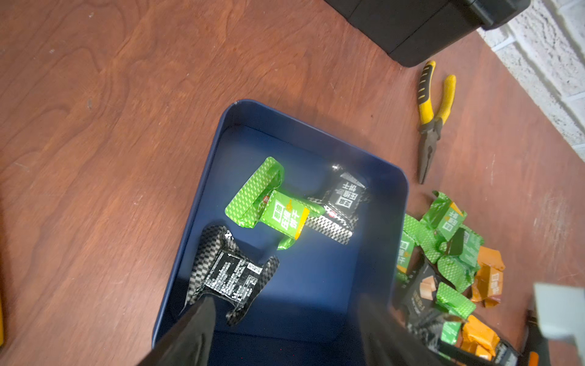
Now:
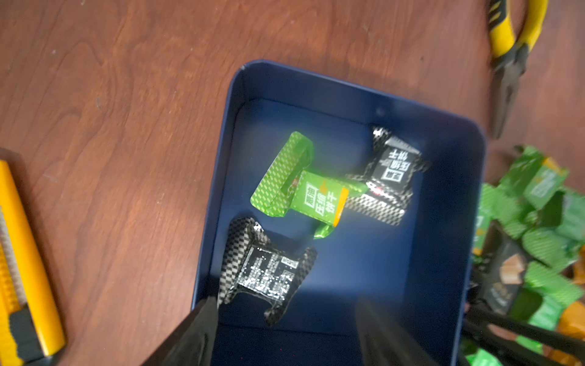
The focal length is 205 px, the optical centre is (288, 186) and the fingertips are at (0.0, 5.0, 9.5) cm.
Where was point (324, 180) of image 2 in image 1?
[291, 200]
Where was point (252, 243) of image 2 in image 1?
[222, 248]
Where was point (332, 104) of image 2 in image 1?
[301, 140]
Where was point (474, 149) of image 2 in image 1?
[400, 189]
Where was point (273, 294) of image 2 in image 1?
[237, 297]
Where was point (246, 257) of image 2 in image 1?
[216, 261]
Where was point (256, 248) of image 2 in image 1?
[226, 254]
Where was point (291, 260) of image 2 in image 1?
[256, 267]
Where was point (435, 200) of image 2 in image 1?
[374, 226]
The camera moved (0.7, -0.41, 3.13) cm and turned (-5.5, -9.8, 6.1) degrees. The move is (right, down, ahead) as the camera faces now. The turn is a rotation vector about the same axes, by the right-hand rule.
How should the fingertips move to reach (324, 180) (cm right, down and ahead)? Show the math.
Same point in image 1: (291, 200)
Lens distortion: small
Corrected for the turn = (291, 200) rotated by (5.5, 9.8, -6.1) degrees = (327, 178)
Disparity in x = 327 - 324 = 3 px, too small to triangulate
Depth by eye ~ 16.5 cm
Right of the camera = (x - centre x) * depth / focal length = (324 - 288) * 16.5 / 205 = 2.9 cm
Down from the camera = (y - centre y) * depth / focal length = (180 - 186) * 16.5 / 205 = -0.5 cm
From the fingertips = (right, down, depth) - fingertips = (2.9, -0.5, 16.5) - (0.0, 5.0, 9.5) = (2.9, -5.5, 7.0) cm
Is that point where the fingertips would close? no
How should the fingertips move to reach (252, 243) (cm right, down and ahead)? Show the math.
Same point in image 1: (222, 248)
Lens distortion: small, but non-square pixels can throw off triangulation
Depth by eye ~ 16.6 cm
Right of the camera ~ -3.0 cm
Down from the camera ~ 4.3 cm
From the fingertips = (right, down, depth) - fingertips = (-3.0, 4.3, 16.6) - (0.0, 5.0, 9.5) = (-3.0, -0.7, 7.1) cm
Is that point where the fingertips would close? no
